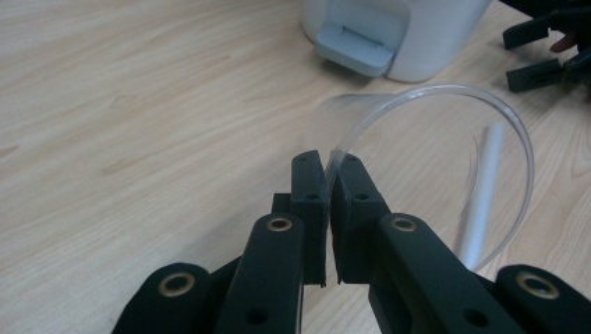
Input: How far would I have to move to get from the bench @ column 140, row 125 to the point at column 151, row 106 in a straight line in m?
Output: 0.021
Input: In the actual world, the point at column 385, row 233 is how far from the point at column 275, row 146 in m?
Output: 0.166
Input: Work out how far the bench @ column 140, row 125 is from the camera's viewpoint. In m, please.
Output: 0.226
Input: Estimate the camera's range to the point at column 151, row 106. In m, please.
Output: 0.238
